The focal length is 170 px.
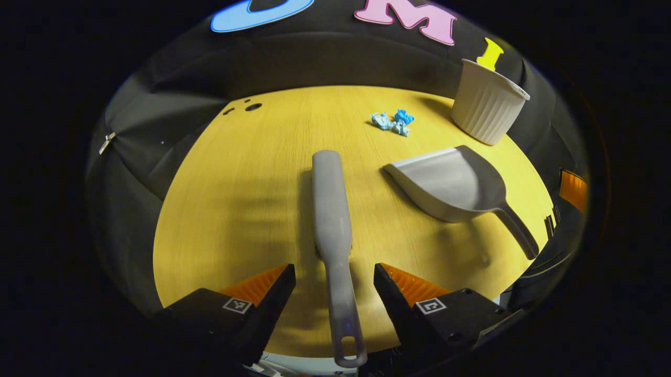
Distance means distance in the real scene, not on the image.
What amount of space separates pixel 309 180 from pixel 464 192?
268 millimetres

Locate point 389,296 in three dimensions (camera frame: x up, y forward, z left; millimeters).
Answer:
(-85, 92, -39)

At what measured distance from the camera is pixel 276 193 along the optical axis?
0.781ft

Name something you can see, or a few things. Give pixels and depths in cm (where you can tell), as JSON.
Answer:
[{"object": "dustpan", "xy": [450, 183], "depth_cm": 24.5}, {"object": "bin", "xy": [487, 108]}, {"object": "yellow wooden desktop", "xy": [235, 210], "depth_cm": 22.1}, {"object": "grey small broom", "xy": [333, 210], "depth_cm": 16.1}]

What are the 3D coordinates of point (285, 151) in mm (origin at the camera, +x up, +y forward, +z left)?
(83, 291, 90)

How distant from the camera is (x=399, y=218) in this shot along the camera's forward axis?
0.22 metres

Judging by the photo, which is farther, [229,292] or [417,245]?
[417,245]

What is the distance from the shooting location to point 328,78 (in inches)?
17.72

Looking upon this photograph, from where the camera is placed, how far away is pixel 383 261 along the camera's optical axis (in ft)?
0.60

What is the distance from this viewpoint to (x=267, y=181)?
0.823 ft

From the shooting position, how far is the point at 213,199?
0.23m

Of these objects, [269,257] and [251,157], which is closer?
[269,257]

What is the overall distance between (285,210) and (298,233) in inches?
1.68

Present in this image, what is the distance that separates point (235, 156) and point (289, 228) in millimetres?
209

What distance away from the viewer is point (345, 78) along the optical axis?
0.46 metres

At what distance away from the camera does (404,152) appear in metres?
0.29

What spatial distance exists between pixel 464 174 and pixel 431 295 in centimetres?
28.4

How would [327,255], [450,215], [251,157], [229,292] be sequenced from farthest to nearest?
[251,157] > [450,215] > [327,255] > [229,292]
